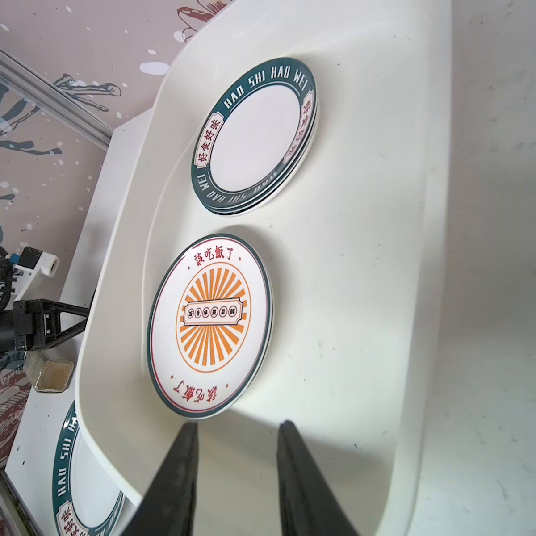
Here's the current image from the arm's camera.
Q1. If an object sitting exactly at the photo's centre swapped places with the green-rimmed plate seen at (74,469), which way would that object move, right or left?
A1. left

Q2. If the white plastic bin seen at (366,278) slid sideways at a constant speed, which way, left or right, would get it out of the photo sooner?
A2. right

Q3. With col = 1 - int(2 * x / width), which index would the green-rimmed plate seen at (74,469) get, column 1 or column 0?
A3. column 1

